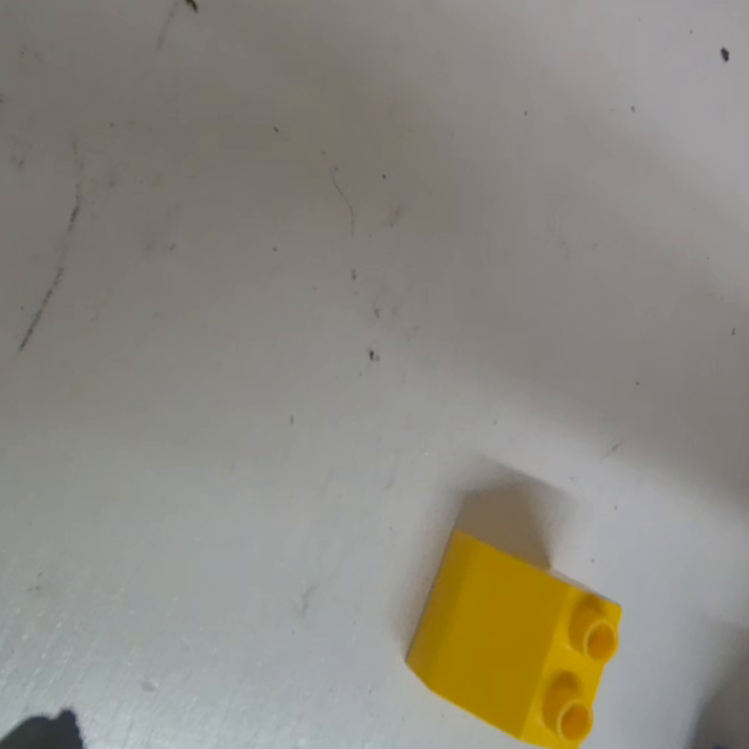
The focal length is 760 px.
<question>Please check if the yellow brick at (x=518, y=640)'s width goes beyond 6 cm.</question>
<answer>No.</answer>
